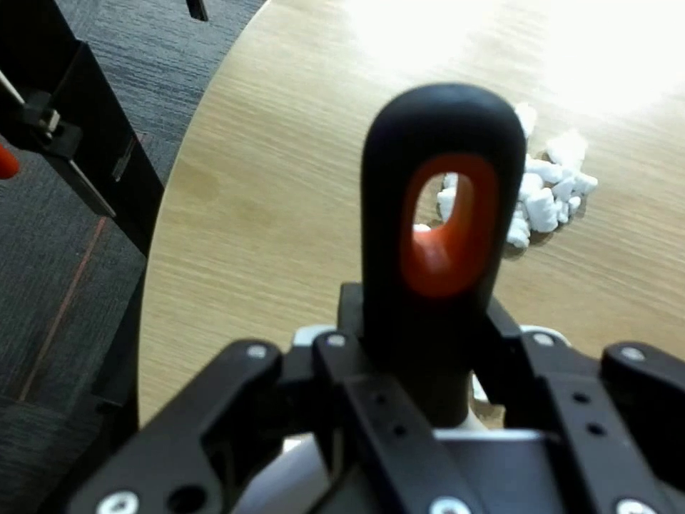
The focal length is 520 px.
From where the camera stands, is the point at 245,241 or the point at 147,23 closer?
the point at 245,241

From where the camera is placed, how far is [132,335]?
101.6 cm

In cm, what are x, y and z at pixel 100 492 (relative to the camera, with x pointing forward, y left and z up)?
(7.8, 3.7, -3.6)

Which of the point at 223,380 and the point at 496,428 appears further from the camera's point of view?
the point at 496,428

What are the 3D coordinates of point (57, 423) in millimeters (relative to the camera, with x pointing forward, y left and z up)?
(1020, 571, -334)

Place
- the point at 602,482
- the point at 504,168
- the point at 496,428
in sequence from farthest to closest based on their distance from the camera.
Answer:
1. the point at 496,428
2. the point at 504,168
3. the point at 602,482

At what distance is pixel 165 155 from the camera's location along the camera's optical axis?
1.223 meters

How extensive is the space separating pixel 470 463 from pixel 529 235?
0.317 meters

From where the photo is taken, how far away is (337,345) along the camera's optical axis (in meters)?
0.123

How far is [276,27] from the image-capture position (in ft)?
1.363

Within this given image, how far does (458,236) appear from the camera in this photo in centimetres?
12.3

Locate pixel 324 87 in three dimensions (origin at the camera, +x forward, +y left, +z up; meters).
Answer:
(0.404, 0.014, 0.131)

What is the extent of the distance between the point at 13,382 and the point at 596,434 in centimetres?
120.5

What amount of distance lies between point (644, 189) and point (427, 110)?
0.372m

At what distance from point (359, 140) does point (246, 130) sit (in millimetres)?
84

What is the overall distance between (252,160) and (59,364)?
89.8cm

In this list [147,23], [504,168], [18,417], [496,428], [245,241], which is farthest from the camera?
[147,23]

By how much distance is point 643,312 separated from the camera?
378 mm

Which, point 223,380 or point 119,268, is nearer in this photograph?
point 223,380

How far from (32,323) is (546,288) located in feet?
3.490

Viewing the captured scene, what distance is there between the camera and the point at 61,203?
3.780ft

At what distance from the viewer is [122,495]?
0.256 feet

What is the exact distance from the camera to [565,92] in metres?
0.423
